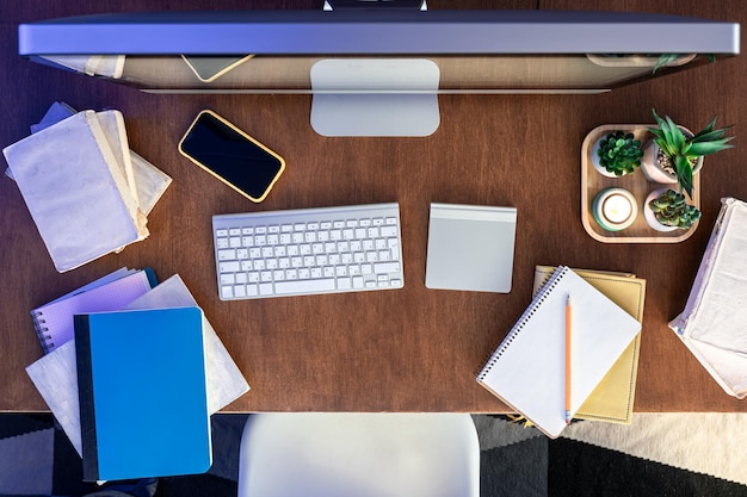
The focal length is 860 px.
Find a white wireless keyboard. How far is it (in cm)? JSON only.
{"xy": [308, 250], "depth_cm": 125.7}
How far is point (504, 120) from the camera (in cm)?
126.3
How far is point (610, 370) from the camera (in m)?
1.22
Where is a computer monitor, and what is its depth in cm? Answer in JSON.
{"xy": [377, 56], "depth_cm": 95.5}
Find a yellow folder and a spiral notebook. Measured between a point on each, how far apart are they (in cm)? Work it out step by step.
Yellow folder: pixel (628, 362), depth ≈ 122.4 cm
Spiral notebook: pixel (545, 350), depth ≈ 122.3 cm
Difference in the image plane ≈ 11.8 cm
Depth difference = 122.4 - 122.3 = 0.1 cm
Straight-line distance = √(difference in the image plane² + depth difference²) = √(11.8² + 0.1²) = 11.8 cm
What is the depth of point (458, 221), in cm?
125.6
